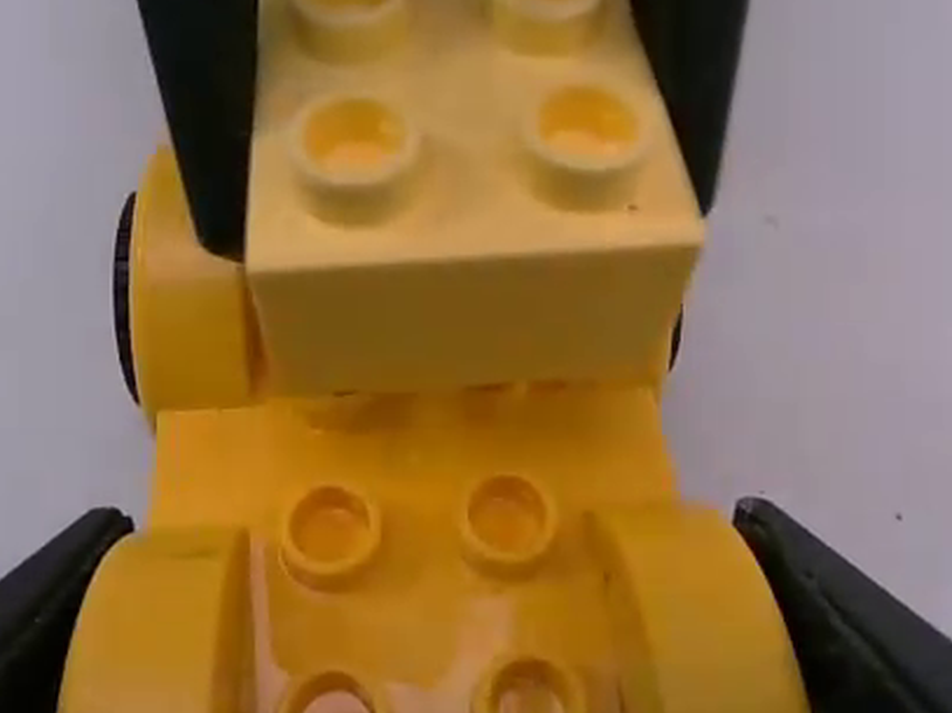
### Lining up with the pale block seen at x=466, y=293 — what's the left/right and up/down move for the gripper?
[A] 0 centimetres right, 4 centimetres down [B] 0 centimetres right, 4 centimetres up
B

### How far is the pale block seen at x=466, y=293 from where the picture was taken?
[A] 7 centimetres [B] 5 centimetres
A

